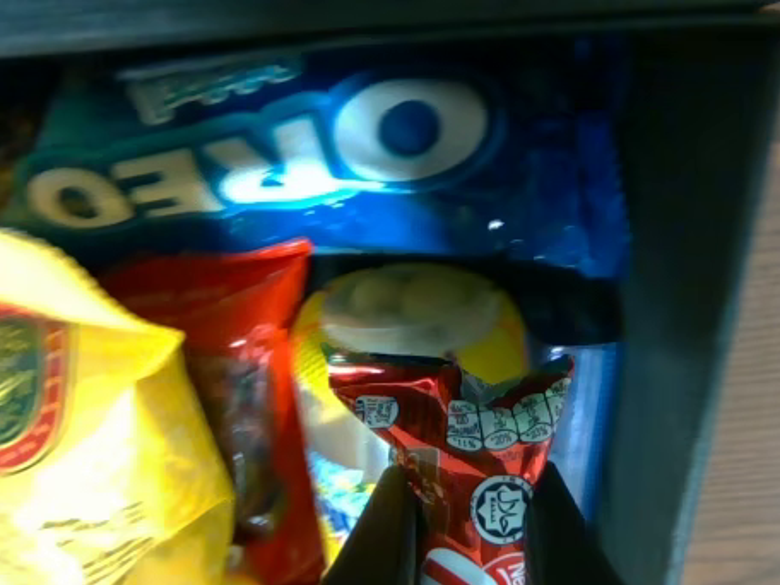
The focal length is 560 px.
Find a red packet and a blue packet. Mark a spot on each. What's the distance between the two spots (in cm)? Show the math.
Red packet: at (467, 428), depth ≈ 7.8 cm
Blue packet: at (380, 147), depth ≈ 10.7 cm
Difference in the image plane ≈ 5.0 cm
Depth difference = 10.7 - 7.8 = 2.9 cm
Total distance = √(difference in the image plane² + depth difference²) = √(5.0² + 2.9²) = 5.8 cm
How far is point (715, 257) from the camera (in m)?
0.09
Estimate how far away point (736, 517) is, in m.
0.22
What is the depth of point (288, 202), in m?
0.11
